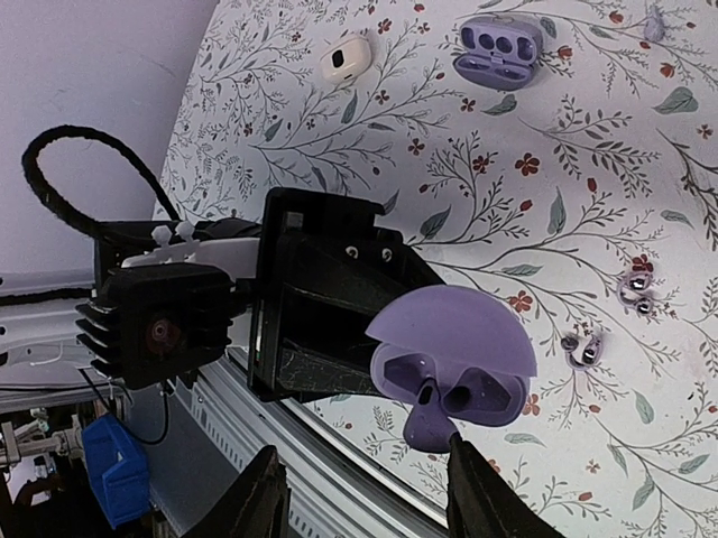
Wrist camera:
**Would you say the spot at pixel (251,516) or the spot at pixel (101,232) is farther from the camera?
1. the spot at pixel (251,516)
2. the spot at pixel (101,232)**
2. the spot at pixel (101,232)

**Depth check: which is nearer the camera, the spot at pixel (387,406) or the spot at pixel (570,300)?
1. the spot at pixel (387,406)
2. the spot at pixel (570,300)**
2. the spot at pixel (570,300)

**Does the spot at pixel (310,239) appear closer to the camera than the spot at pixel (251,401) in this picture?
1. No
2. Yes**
2. Yes

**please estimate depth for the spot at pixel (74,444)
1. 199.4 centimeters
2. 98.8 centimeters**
2. 98.8 centimeters

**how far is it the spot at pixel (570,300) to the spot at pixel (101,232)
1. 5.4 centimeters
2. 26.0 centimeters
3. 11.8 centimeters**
2. 26.0 centimeters

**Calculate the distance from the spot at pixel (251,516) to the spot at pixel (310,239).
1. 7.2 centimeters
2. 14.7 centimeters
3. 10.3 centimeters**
3. 10.3 centimeters

